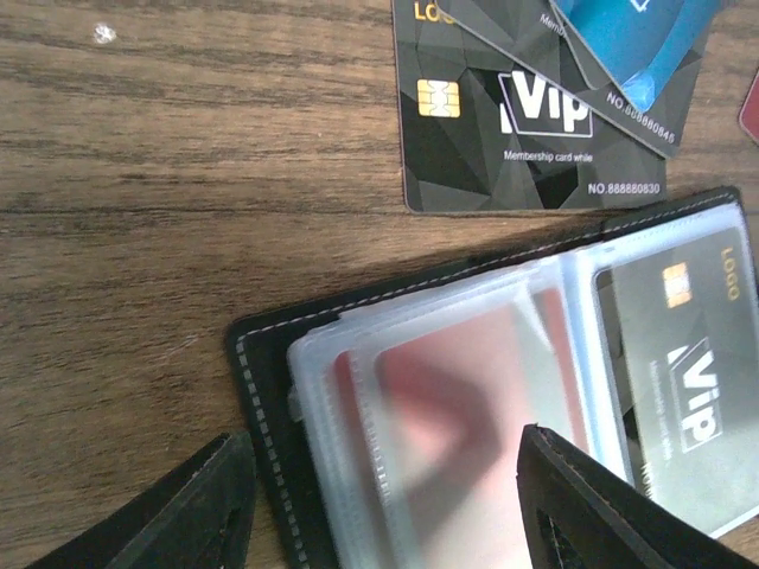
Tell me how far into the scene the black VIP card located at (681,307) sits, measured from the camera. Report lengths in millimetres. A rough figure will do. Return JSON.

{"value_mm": 129}

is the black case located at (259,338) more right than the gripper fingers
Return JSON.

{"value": false}

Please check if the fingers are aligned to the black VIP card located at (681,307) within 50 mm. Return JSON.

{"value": false}

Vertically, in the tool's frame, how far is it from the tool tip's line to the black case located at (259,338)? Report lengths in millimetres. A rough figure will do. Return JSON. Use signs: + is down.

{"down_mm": -21}

